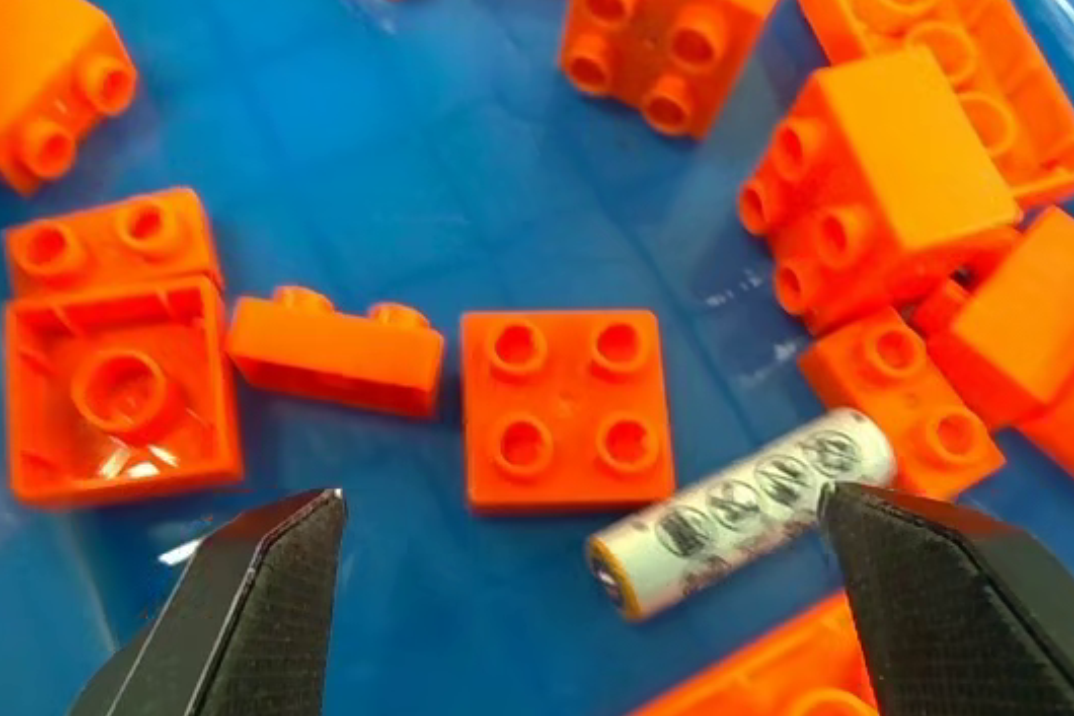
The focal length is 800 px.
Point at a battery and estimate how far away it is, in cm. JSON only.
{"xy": [671, 548], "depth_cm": 11.4}
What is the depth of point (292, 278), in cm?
13.3
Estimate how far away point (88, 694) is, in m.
0.06
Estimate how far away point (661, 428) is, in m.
0.12
